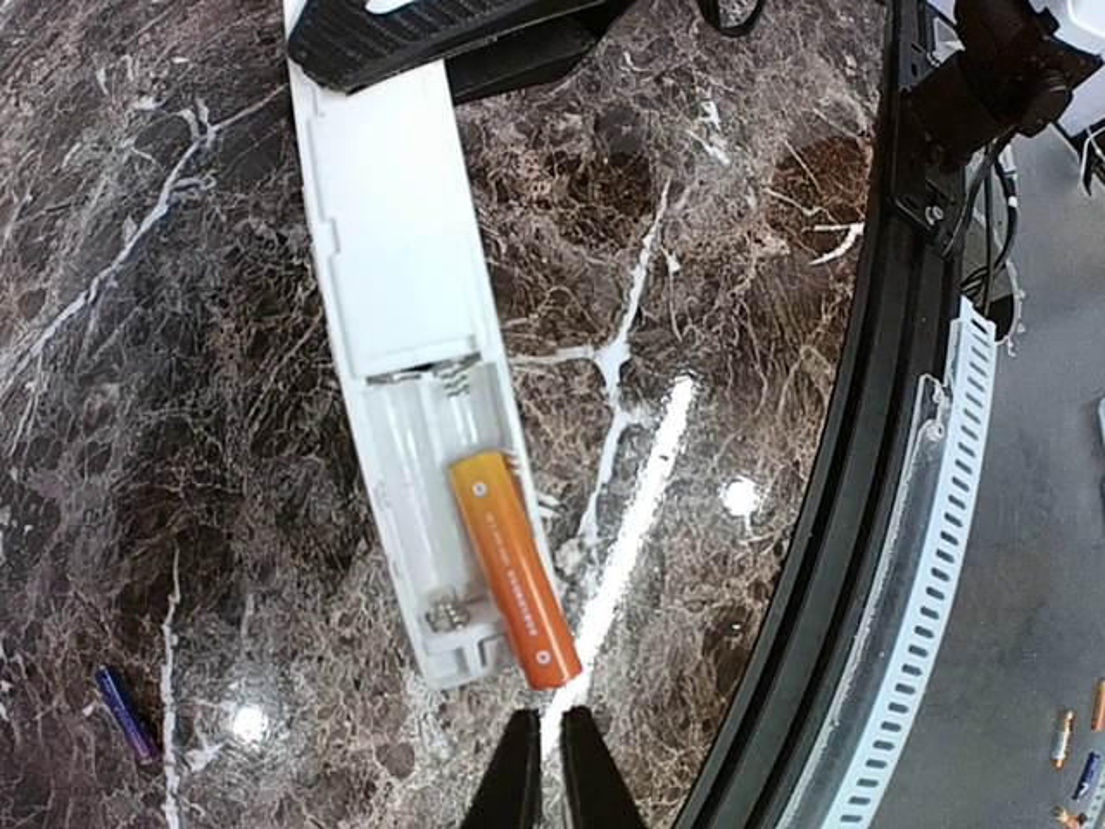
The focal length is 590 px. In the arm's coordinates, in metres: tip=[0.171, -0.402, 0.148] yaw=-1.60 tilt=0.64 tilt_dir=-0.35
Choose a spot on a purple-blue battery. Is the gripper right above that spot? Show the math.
Purple-blue battery: at (113, 686)
Spot straight below the gripper: (472, 620)
Gap right in the image ≈ -0.149 m
Gap up in the image ≈ -0.033 m
Image right, in the arm's axes = (cos(yaw), sin(yaw)) = (cos(-1.60), sin(-1.60)) = (-0.029, -1.000)
Image up, in the arm's axes = (-sin(yaw), cos(yaw)) = (1.000, -0.029)
Move = gap right · image right + gap up · image up = -0.149 · (-0.029, -1.000) + (-0.033) · (1.000, -0.029) = (-0.029, 0.150) m
Target = tip + move = (0.171, -0.402) + (-0.029, 0.150) = (0.142, -0.252) m
Length of the move = √((-0.029)² + 0.150²) = 0.153 m
Lined up (within 0.02 m)? 0.153 ≥ 0.02, so no
